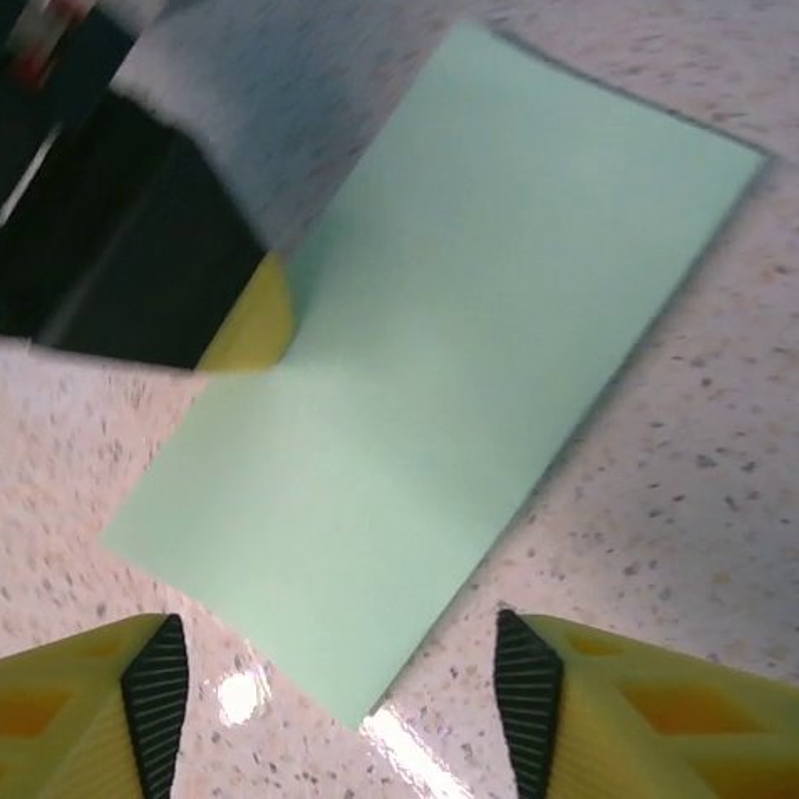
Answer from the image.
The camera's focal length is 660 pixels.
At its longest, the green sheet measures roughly 205 mm.
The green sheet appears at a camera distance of 202 mm.
